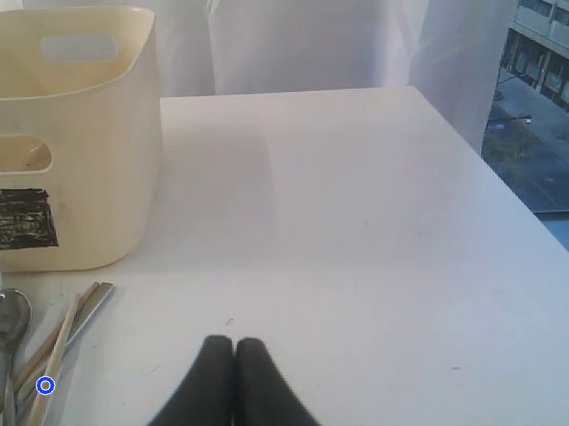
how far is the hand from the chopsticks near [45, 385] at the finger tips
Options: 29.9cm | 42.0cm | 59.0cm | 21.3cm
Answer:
21.3cm
